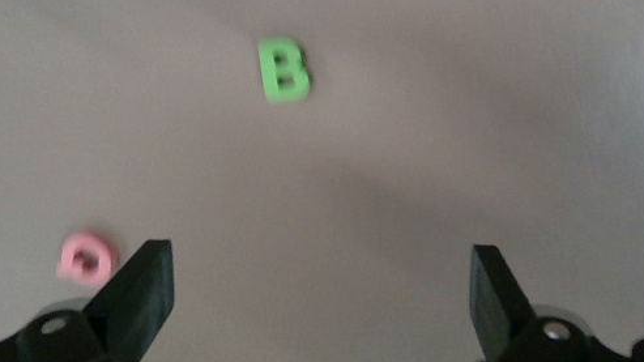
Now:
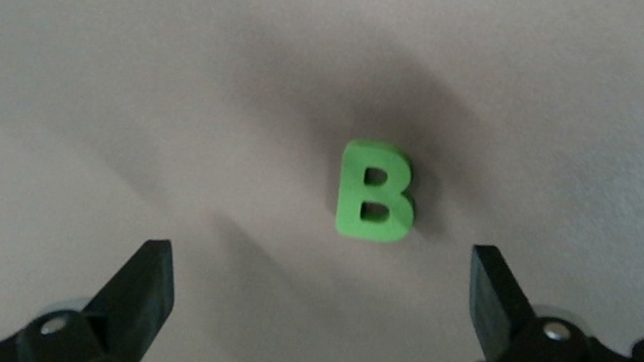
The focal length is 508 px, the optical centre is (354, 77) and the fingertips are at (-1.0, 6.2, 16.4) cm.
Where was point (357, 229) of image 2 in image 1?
[277, 94]
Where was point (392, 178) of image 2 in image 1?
[290, 56]
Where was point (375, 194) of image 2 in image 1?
[282, 68]
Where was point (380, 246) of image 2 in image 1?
[297, 105]
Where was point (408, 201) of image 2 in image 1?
[303, 69]
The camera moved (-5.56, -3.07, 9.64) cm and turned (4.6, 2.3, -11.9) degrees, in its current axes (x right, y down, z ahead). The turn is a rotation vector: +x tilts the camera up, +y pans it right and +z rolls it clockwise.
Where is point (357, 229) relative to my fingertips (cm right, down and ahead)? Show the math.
Same point in image 1: (277, 94)
Lens distortion: small
Corrected for the turn = (277, 94) rotated by (-4.6, -2.3, 11.9) degrees = (250, 116)
Shift in y = 116 - 229 = -113 px
Pixels from centre = 116 - 77 = 39 px
Depth = (focal length * move down - pixels from centre * move ahead) / shift = (508 * (-3.07) - 39 * 9.64) / (-113) = (-1559.56 - 375.96) / (-113) = -1935.52 / (-113) = 17.1 cm
Right of the camera = (x - centre x) * depth / focal length = (357 - 354) * 17.1 / 508 = 0.1 cm
Down from the camera = (y - centre y) * depth / focal length = (229 - 77) * 17.1 / 508 = 5.1 cm
Offset = (right, down, depth) - fingertips = (0.1, 5.1, 17.1) - (-1.0, 6.2, 16.4) = (1.1, -1.1, 0.7) cm
Between the fingers? maybe
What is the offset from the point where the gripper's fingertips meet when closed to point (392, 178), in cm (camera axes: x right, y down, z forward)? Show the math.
Same point in image 1: (290, 56)
Lens distortion: small
Corrected for the turn = (290, 56) rotated by (-4.6, -2.3, 11.9) degrees = (271, 82)
Shift in x = 271 - 392 = -121 px
Pixels from centre = 271 - 354 = -83 px
Depth = (focal length * move right - pixels from centre * move ahead) / shift = (508 * (-5.56) - (-83) * 9.64) / (-121) = (-2824.48 - (-800.12)) / (-121) = -2024.36 / (-121) = 16.7 cm
Right of the camera = (x - centre x) * depth / focal length = (392 - 354) * 16.7 / 508 = 1.2 cm
Down from the camera = (y - centre y) * depth / focal length = (178 - 77) * 16.7 / 508 = 3.3 cm
Offset = (right, down, depth) - fingertips = (1.2, 3.3, 16.7) - (-1.0, 6.2, 16.4) = (2.2, -2.9, 0.3) cm
Between the fingers? no
